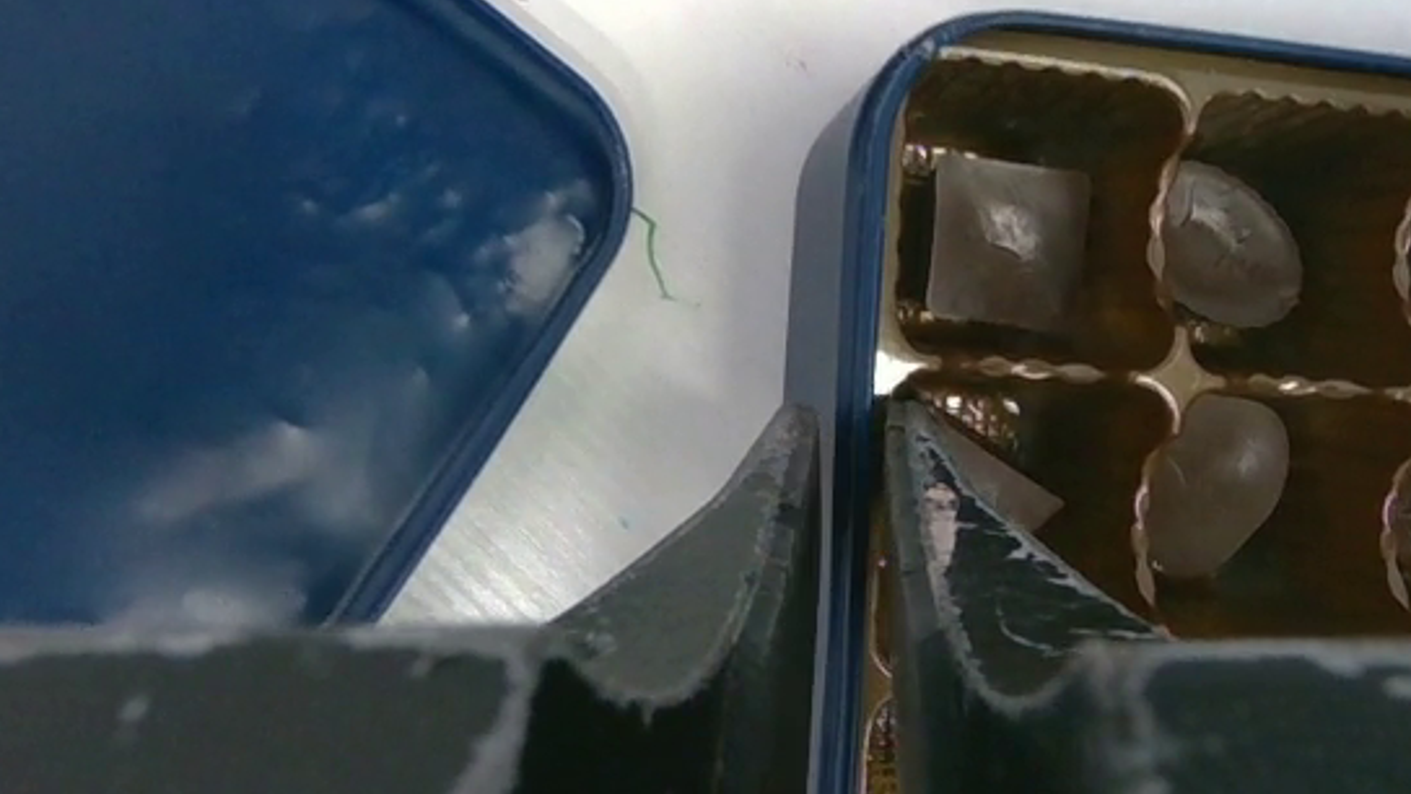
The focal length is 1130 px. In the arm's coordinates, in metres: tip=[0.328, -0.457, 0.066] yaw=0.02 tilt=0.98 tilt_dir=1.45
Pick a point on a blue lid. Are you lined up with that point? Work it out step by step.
Blue lid: pixel (188, 188)
Going straight down, the gripper lands at: (851, 424)
Gap right in the picture ≈ -0.098 m
Gap up in the picture ≈ 0.037 m
Picture right, in the arm's axes = (cos(yaw), sin(yaw)) = (cos(0.02), sin(0.02)) = (1.000, 0.020)
Picture up, in the arm's axes = (-sin(yaw), cos(yaw)) = (-0.020, 1.000)
Move = gap right × picture right + gap up × picture up = -0.098 × (1.000, 0.020) + 0.037 × (-0.020, 1.000) = (-0.099, 0.035) m
Goal = tip + move = (0.328, -0.457) + (-0.099, 0.035) = (0.229, -0.422) m
Distance to move = √((-0.099)² + 0.035²) = 0.105 m
Lined up (within 0.02 m)? 0.105 ≥ 0.02, so no
